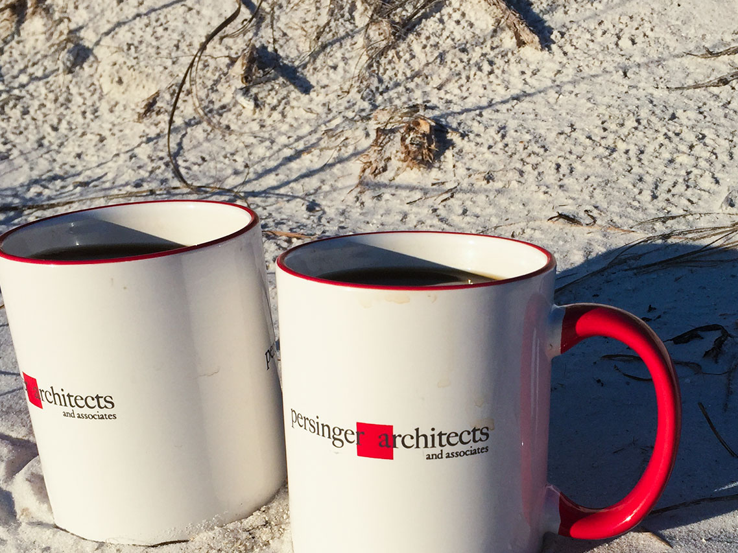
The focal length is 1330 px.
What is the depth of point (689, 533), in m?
0.39
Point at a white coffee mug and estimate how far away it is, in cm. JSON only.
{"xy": [437, 407], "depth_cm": 34.7}
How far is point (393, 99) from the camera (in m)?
0.70
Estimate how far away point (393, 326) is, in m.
0.34
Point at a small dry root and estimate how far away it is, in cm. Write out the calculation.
Position in the image: (403, 142)
Edges: (360, 161), (442, 124)
Size in pixels = sqrt((442 - 360)**2 + (161 - 124)**2) = 90 px
Real size ~ 4.4 cm
Depth = focal length * real size / size in pixels = 1330 * 4.4 / 90 = 65.0 cm
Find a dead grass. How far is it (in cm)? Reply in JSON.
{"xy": [726, 238], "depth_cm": 55.8}
